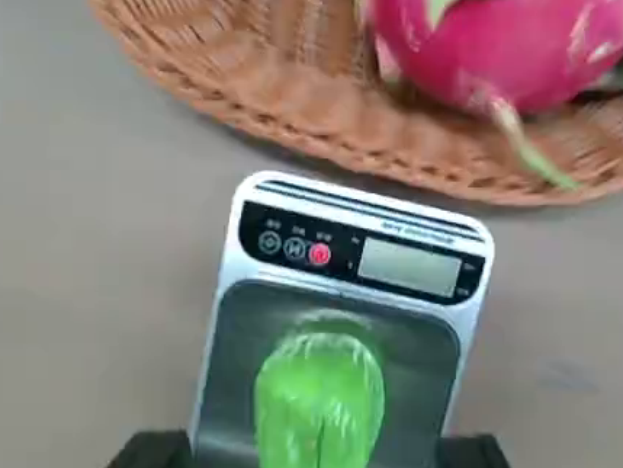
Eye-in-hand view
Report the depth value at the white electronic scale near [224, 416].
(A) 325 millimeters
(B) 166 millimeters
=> (A) 325 millimeters
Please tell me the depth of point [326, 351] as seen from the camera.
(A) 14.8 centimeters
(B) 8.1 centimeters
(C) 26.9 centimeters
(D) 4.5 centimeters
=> (C) 26.9 centimeters
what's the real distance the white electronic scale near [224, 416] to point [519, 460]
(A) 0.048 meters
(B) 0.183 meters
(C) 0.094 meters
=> (B) 0.183 meters
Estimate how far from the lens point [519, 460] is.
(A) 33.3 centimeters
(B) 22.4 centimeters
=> (A) 33.3 centimeters
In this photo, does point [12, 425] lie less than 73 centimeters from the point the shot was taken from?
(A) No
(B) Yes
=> (B) Yes
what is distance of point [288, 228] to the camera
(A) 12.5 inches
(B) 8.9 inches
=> (A) 12.5 inches
